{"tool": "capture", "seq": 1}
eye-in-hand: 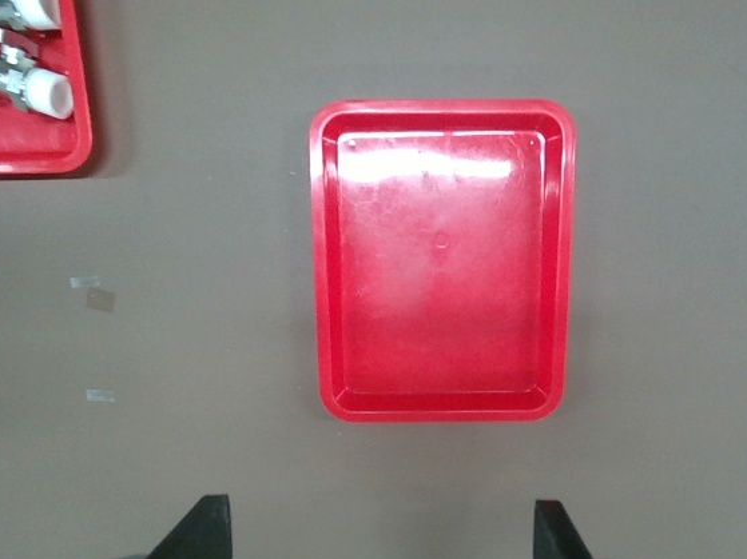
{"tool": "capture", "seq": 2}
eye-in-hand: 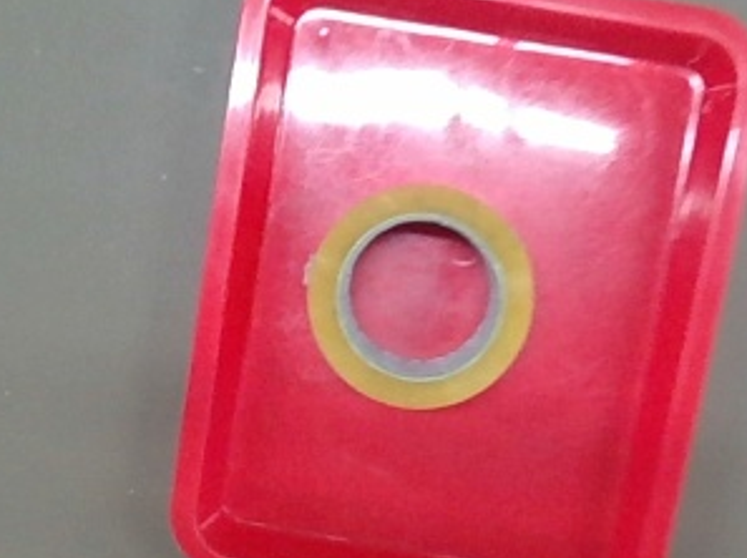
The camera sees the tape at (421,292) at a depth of 0.53 m.
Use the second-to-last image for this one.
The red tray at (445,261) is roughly 0.27 m across.
